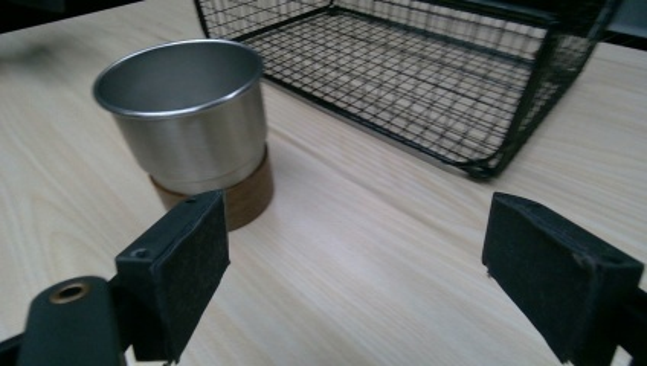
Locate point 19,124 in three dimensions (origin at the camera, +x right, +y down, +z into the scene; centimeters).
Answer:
(-25.4, -4.9, 27.6)

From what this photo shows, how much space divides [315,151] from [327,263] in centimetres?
9.5

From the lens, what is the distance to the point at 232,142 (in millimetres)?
156

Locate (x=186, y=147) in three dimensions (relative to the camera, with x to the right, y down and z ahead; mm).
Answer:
(-60, -16, 146)

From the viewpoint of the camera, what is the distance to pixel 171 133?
0.456 feet

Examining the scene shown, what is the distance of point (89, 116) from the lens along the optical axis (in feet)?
0.93

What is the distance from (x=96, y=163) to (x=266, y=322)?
7.07 inches

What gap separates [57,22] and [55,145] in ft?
1.05

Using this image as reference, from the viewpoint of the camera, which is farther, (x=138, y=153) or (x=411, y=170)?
(x=411, y=170)

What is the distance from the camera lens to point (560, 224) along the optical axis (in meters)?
0.07

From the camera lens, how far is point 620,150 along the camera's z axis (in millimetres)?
242

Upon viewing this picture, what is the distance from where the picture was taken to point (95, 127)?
0.894ft

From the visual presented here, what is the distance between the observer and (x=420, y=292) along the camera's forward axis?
164mm

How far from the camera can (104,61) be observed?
36.4 centimetres

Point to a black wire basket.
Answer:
(426, 69)

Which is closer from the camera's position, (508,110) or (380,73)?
(508,110)

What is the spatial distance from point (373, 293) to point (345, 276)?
0.053ft

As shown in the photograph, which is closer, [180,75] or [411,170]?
[180,75]
